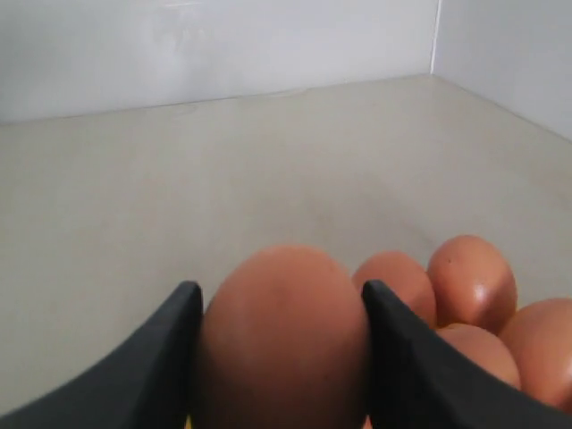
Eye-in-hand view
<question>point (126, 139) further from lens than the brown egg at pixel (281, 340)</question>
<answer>yes</answer>
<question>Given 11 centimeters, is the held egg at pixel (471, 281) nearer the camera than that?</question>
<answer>no</answer>
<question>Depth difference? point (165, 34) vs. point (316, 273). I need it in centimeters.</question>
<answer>approx. 54.2 centimeters</answer>
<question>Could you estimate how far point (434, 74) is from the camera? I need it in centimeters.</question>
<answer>approx. 74.6 centimeters</answer>
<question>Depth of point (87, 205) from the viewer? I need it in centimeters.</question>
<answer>approx. 43.4 centimeters</answer>
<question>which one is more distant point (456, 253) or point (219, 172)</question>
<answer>point (219, 172)</answer>
